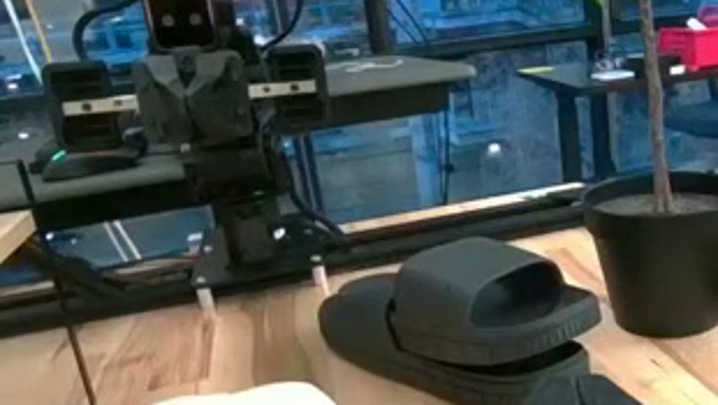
Is the distance from the camera to pixel (177, 28) greater than the distance to pixel (24, 304)? (yes/no) Answer: no
How far back from the lens is pixel (603, 142)? In inches, please. Leave out the unit. Answer: 140.4
Give an estimate of the distance between pixel (304, 262) and pixel (177, 28). In inches, please. Leave out the unit. Answer: 10.6
